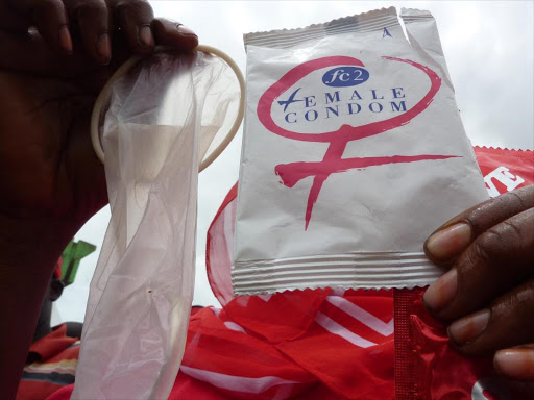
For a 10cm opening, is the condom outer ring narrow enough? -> yes
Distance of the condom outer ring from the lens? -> 29.2cm
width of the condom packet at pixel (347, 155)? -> 9.4cm
